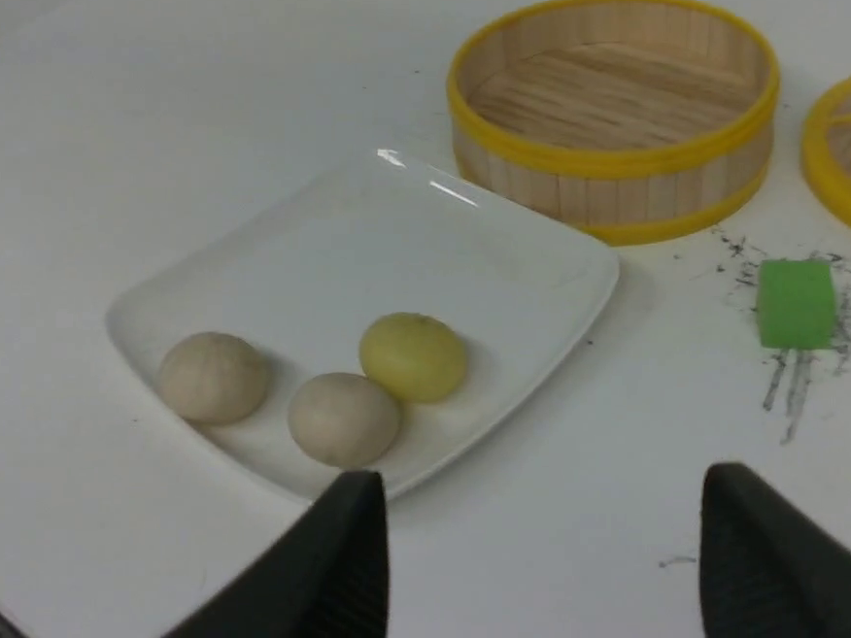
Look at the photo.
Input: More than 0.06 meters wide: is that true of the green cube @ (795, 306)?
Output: no
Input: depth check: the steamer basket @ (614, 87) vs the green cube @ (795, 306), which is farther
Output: the steamer basket
